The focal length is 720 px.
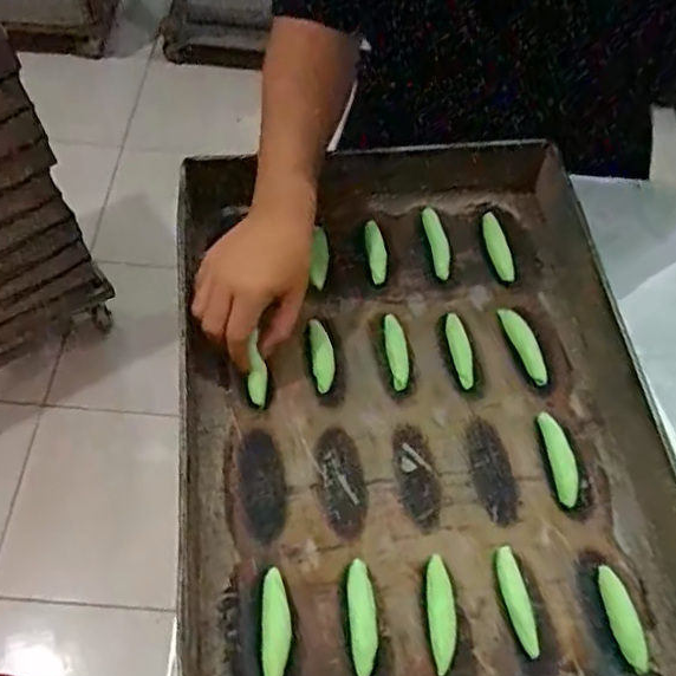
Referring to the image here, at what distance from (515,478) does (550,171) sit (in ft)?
1.011

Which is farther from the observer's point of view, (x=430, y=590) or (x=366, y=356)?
(x=366, y=356)

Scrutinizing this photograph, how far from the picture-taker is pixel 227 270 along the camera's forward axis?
571 mm

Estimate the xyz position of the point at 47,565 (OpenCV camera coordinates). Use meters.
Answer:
(-0.547, 0.428, 1.337)

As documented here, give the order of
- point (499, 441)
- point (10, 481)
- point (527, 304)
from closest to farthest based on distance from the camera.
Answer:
point (499, 441) → point (527, 304) → point (10, 481)

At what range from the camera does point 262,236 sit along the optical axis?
59.1 centimetres

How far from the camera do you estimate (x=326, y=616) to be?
0.513m

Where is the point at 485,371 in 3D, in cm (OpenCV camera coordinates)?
(12.9, 2.9, 63.3)

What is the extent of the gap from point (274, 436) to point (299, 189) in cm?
20.8

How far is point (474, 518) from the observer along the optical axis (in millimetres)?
564

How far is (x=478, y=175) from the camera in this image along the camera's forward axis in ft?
2.365

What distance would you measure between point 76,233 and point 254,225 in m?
0.815

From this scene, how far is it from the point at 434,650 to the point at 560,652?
9.0 cm

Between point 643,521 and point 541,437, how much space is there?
0.326 feet

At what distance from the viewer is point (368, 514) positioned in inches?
21.86

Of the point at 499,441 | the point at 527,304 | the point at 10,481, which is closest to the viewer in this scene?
the point at 499,441

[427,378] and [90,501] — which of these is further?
[90,501]

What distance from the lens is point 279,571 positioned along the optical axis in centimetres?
52.1

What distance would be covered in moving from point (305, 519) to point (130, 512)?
3.213 feet

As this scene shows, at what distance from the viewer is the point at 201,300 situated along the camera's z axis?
57.3 cm

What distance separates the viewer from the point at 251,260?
22.76 inches

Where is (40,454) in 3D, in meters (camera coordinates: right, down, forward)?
(-0.595, 0.233, 1.427)

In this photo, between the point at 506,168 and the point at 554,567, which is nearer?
the point at 554,567
